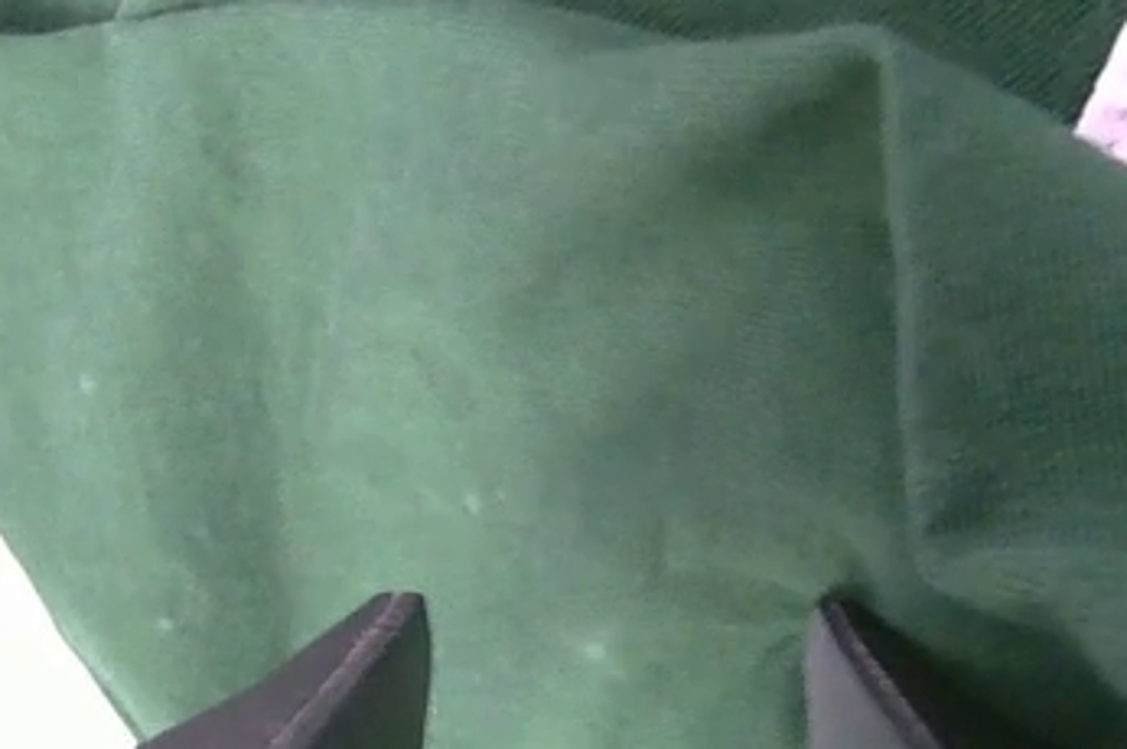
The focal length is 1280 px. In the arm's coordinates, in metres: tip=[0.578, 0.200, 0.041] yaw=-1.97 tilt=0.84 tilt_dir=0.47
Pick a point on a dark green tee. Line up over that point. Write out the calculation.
Dark green tee: pixel (568, 239)
Spot straight below the gripper: (659, 592)
Offset right in the image ≈ -0.012 m
Offset up in the image ≈ 0.043 m
Image right, in the arm's axes = (cos(yaw), sin(yaw)) = (cos(-1.97), sin(-1.97)) = (-0.389, -0.921)
Image up, in the arm's axes = (-sin(yaw), cos(yaw)) = (0.921, -0.389)
Move = offset right × image right + offset up × image up = -0.012 × (-0.389, -0.921) + 0.043 × (0.921, -0.389) = (0.044, -0.006) m
Goal = tip + move = (0.578, 0.200) + (0.044, -0.006) = (0.622, 0.194) m
Length of the move = √(0.044² + (-0.006)²) = 0.044 m
Already lined up (within 0.02 m)? 0.044 ≥ 0.02, so no
